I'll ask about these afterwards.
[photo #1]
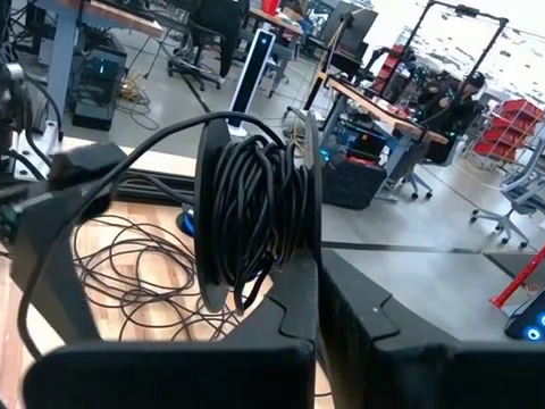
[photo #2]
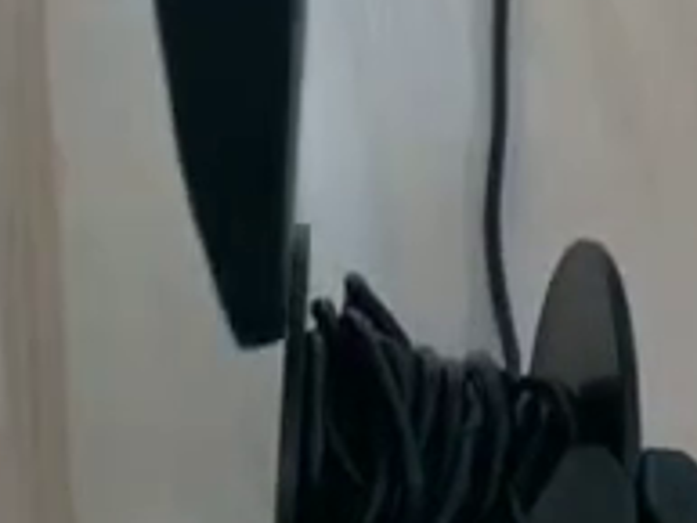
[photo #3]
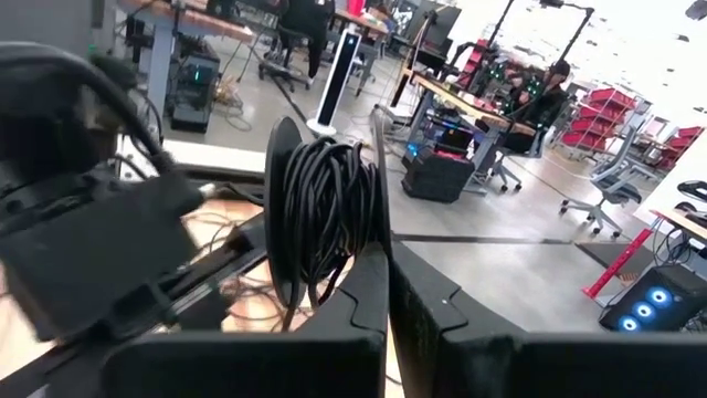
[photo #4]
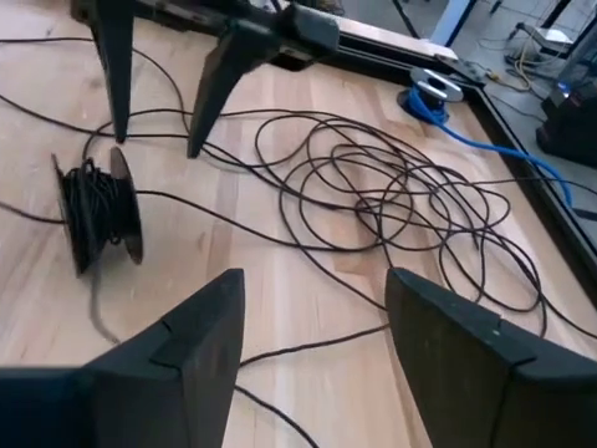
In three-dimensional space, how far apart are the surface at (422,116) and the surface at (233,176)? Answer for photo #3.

3.2 m

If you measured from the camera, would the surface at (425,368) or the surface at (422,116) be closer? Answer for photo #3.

the surface at (425,368)

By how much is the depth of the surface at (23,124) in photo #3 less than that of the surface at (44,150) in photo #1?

0.4 m

